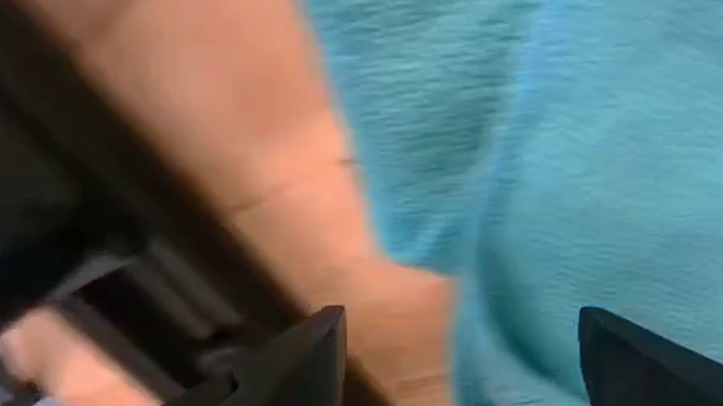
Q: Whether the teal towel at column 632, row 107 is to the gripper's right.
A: Yes.
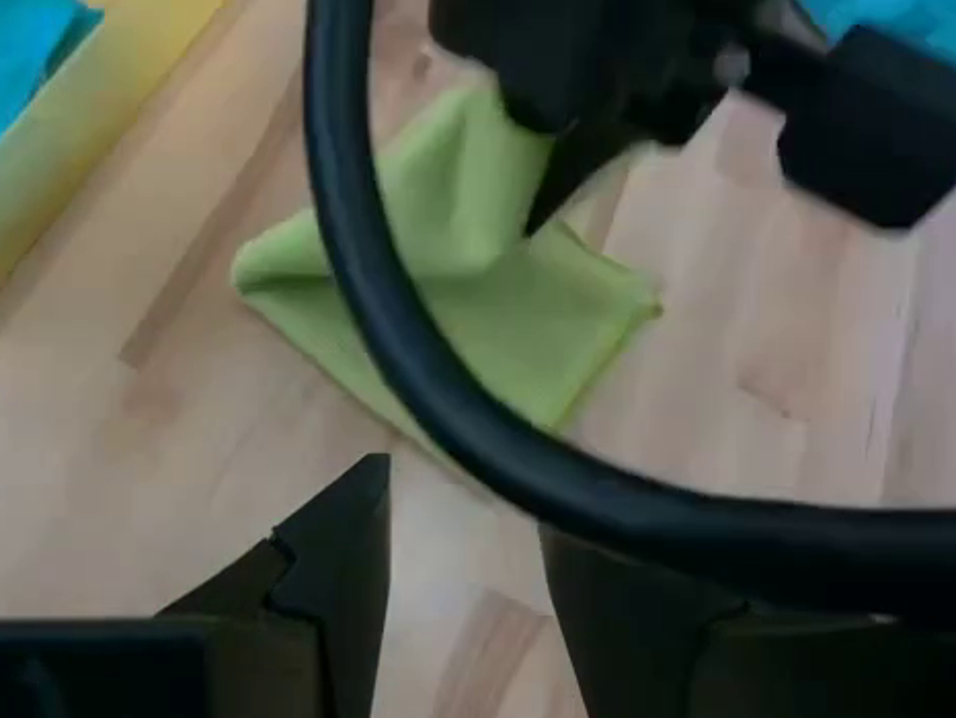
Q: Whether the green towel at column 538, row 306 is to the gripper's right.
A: Yes.
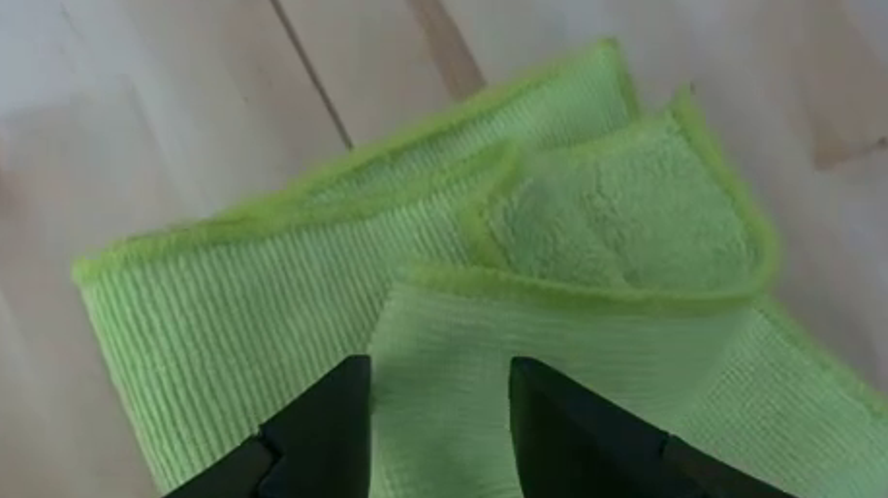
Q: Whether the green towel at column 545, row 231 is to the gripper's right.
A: Yes.
